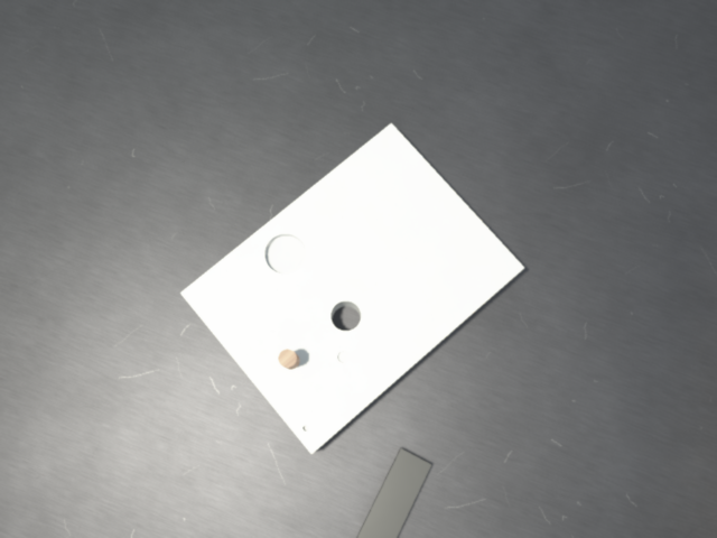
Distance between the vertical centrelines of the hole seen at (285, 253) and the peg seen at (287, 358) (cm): 8.2 centimetres
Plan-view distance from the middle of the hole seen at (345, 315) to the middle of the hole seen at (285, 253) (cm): 6.7 centimetres
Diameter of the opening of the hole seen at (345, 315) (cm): 2.3 centimetres
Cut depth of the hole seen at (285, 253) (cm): 0.9 centimetres
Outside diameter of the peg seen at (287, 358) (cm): 1.3 centimetres
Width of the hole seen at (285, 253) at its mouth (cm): 3.2 centimetres
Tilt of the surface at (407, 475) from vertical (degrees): 90 degrees
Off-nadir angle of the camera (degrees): 12 degrees
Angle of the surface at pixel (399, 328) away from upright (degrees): 90 degrees
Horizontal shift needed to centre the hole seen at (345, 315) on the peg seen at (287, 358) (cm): 5.3 centimetres
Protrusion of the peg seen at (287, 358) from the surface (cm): 2.9 centimetres
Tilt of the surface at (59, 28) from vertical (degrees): 90 degrees
